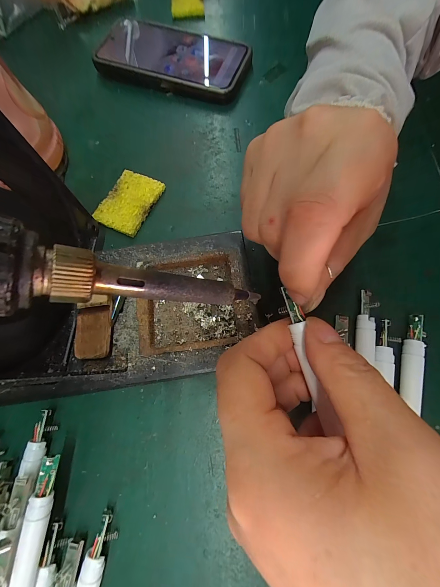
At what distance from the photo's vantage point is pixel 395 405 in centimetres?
7.5

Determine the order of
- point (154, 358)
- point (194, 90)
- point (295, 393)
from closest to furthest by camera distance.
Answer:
point (295, 393), point (154, 358), point (194, 90)

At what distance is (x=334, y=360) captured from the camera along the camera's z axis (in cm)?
9.1

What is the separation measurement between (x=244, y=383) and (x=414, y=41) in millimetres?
270

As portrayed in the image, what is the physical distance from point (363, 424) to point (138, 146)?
0.881 ft

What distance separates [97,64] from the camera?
250mm

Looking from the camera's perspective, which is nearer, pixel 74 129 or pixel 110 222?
pixel 110 222

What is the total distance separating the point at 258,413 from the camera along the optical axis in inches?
3.04

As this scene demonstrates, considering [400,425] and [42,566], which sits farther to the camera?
[42,566]

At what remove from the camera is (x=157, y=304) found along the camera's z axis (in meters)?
0.179

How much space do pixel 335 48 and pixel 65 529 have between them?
352 millimetres

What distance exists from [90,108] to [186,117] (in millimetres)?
101

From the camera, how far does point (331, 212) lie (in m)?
0.082

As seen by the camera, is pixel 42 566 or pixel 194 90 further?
pixel 194 90

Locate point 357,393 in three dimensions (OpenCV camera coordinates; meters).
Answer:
(0.046, 0.033, 0.080)

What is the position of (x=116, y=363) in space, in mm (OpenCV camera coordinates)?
(-67, 46, 156)

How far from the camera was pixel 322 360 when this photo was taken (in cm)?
9.4

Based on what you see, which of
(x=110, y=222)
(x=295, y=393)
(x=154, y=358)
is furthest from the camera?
(x=110, y=222)

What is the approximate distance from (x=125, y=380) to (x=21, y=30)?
433mm

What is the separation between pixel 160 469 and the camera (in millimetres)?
151

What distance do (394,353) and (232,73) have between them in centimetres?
28.6

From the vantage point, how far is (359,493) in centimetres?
6.2

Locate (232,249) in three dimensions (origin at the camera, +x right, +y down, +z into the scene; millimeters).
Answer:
(9, -33, 181)
